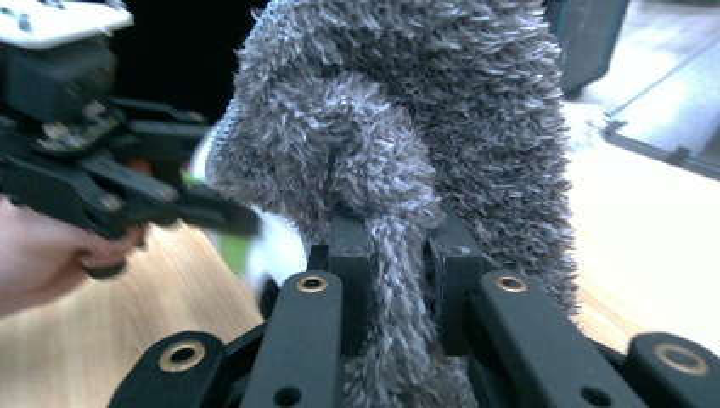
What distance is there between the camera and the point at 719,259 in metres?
0.268

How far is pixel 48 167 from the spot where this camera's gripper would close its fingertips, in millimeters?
155

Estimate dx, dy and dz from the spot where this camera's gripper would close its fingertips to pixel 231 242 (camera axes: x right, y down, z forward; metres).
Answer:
(-0.072, 0.013, 0.072)

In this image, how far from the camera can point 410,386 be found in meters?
0.079

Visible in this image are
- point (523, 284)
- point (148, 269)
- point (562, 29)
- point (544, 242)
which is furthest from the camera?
point (562, 29)

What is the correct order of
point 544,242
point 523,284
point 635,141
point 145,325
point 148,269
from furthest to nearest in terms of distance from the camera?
point 635,141 > point 148,269 > point 145,325 > point 544,242 > point 523,284

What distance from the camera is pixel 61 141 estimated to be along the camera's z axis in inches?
6.74

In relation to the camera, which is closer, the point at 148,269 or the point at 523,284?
the point at 523,284

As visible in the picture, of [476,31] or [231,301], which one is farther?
[231,301]

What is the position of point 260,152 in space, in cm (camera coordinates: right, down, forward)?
(-2.5, -1.3, 9.6)

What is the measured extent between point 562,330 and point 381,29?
2.95 inches

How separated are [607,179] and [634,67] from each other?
197.1 cm

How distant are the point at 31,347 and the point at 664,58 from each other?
251.0 cm

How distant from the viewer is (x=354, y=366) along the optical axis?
0.266 feet

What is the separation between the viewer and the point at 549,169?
0.323 ft

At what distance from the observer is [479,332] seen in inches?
2.83

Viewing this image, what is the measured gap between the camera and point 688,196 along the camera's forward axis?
31.7cm

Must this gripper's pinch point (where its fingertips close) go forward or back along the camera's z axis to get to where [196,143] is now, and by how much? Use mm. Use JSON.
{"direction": "forward", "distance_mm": 107}

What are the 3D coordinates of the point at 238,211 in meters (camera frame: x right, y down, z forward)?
(-0.058, 0.004, 0.179)

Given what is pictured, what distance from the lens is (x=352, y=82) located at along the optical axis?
92 mm

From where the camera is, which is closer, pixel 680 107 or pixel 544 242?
pixel 544 242

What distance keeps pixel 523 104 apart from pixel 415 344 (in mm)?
65

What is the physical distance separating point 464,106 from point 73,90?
7.19 inches

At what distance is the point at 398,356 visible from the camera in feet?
0.257

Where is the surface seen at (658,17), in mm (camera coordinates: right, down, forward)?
(1818, -1130, 2232)

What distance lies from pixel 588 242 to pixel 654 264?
0.044 m

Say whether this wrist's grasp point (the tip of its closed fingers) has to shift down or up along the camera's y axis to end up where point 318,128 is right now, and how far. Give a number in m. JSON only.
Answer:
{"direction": "up", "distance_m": 0.025}
